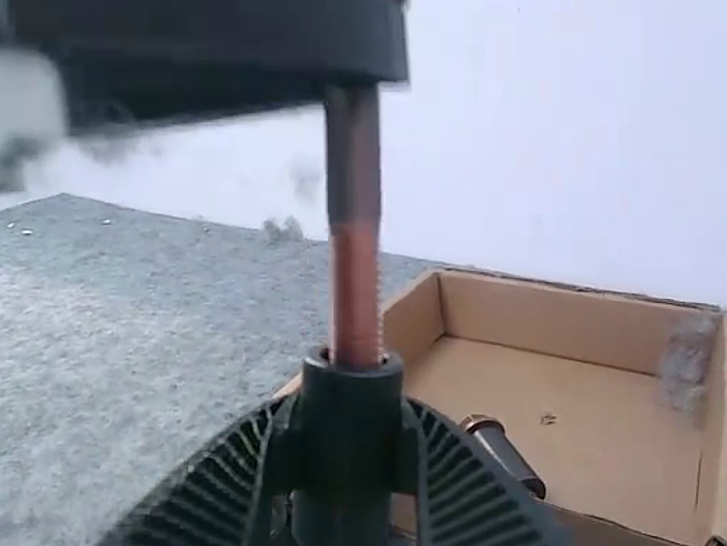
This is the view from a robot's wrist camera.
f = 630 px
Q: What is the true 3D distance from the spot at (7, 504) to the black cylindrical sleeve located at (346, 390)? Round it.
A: roughly 0.19 m
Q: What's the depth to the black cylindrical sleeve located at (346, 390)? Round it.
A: Approximately 0.11 m.
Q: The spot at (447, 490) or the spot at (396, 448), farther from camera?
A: The spot at (396, 448), it's more distant.
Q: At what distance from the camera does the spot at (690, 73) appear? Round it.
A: Close to 0.36 m.
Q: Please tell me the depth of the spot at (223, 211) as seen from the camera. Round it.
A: Around 0.58 m.
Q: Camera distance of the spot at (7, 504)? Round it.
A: The spot at (7, 504) sits about 0.24 m away.
